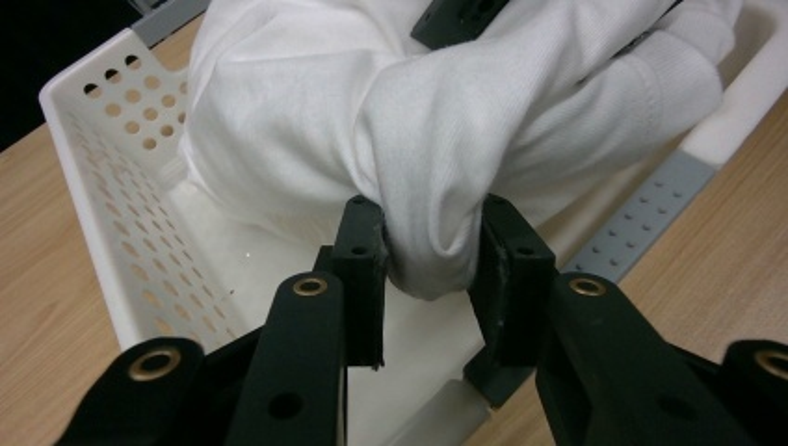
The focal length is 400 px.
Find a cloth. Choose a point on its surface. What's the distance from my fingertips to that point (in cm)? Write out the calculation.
Where the fingertips would meet: at (430, 230), depth ≈ 11.2 cm
Cloth: at (335, 112), depth ≈ 9.4 cm
Forward = object depth - fingertip depth = 9.4 - 11.2 = -1.8 cm
Right of the fingertips ≈ -2.4 cm
Down from the fingertips ≈ -2.8 cm
Distance = √(forward² + right² + down²) = √((-1.8)² + (-2.4)² + (-2.8)²) = 4.1 cm
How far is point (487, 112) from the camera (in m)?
0.076
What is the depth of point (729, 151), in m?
0.098
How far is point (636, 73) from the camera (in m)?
0.086
